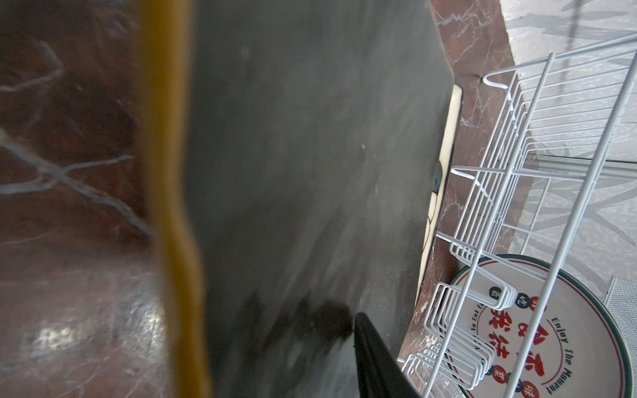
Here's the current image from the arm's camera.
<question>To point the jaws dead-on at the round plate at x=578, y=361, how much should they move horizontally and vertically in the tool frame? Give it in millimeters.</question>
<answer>right: 285 mm and down: 169 mm</answer>
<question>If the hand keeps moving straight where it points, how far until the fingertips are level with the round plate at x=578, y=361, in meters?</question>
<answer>0.078 m</answer>
